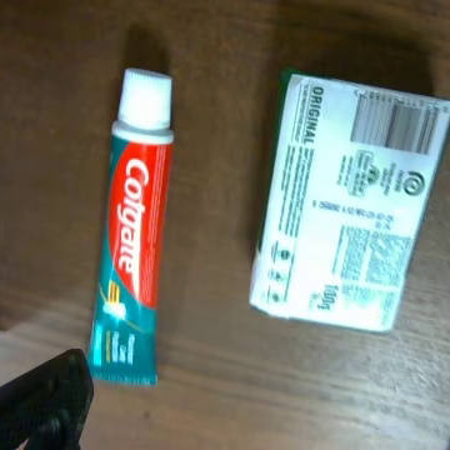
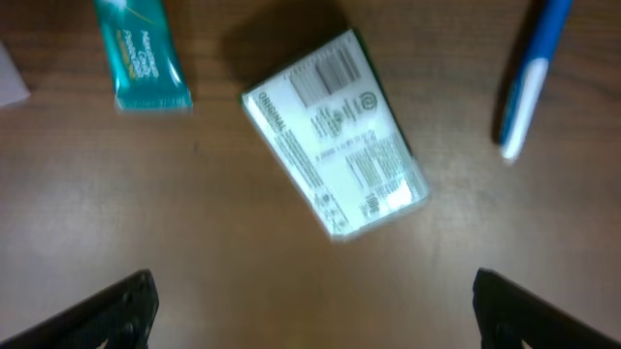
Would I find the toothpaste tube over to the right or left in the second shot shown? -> left
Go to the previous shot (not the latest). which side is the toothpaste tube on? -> left
